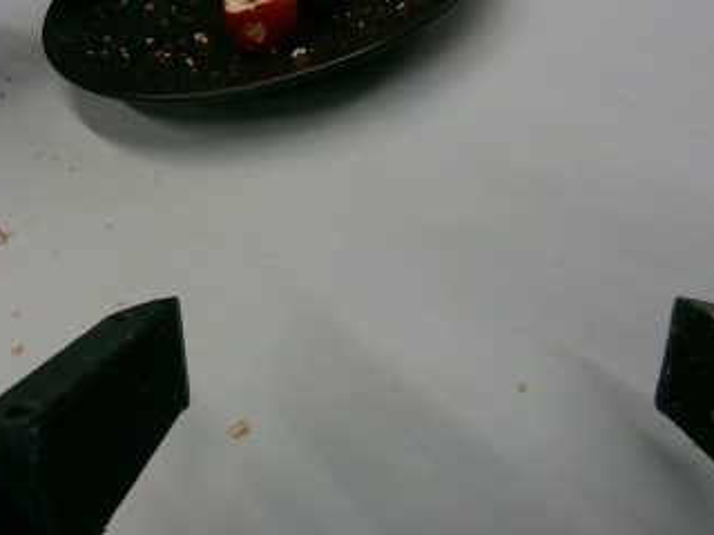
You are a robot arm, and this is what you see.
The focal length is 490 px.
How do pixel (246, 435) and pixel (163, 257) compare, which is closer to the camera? Pixel (246, 435).
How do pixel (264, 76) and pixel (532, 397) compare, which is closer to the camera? Pixel (532, 397).
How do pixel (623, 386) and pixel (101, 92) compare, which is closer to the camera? Pixel (623, 386).
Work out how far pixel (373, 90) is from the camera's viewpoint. Approximately 0.187 meters.
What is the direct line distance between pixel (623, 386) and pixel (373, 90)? Approximately 0.136 meters.
